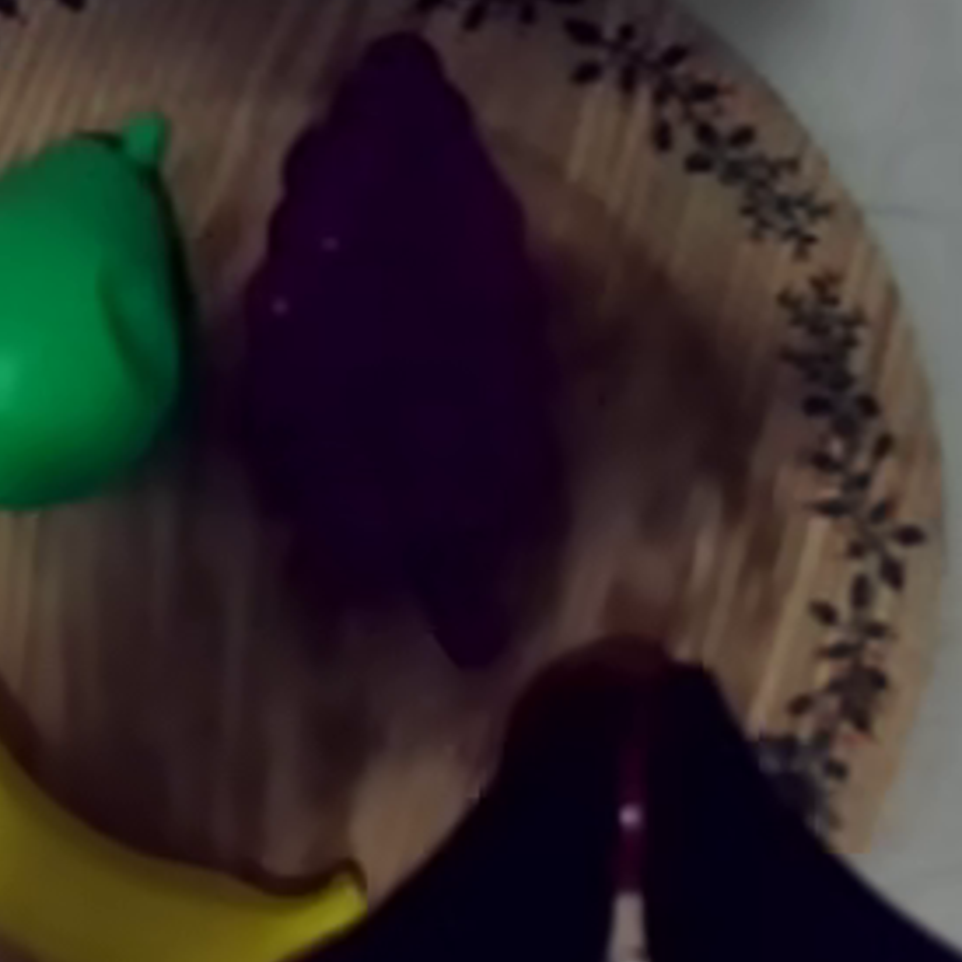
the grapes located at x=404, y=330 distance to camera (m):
0.26
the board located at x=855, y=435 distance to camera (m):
0.32
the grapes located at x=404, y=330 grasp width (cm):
6
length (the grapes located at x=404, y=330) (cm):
11
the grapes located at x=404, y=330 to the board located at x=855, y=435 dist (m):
0.11
